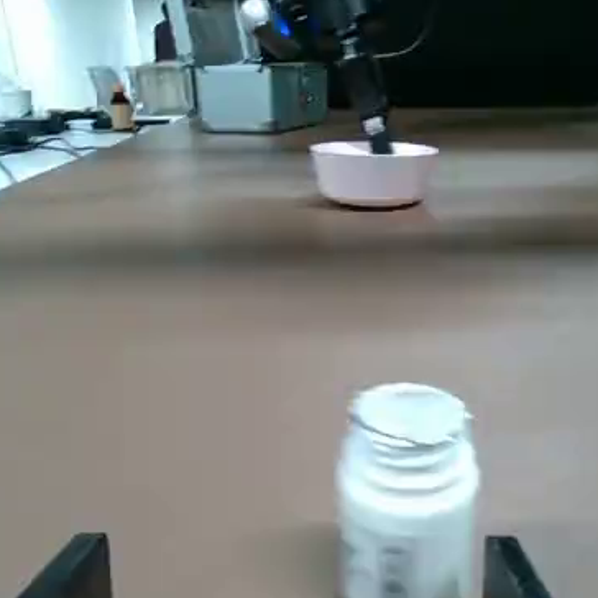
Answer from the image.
<question>Estimate the bowl's real width, not how big it looks in the image. Reply in plain English.</question>
<answer>The estimated width of the bowl is 4.7 cm.</answer>
<question>Which sits in front relative to the camera, the vitamin box or the bowl? Reply in plain English.</question>
<answer>In the comparison between the vitamin box and the bowl, the closer to the camera is the vitamin box.</answer>
<question>From end to end, how long is the bowl? Reply in plain English.</question>
<answer>The estimate for the length of the bowl is 10.2 cm.</answer>
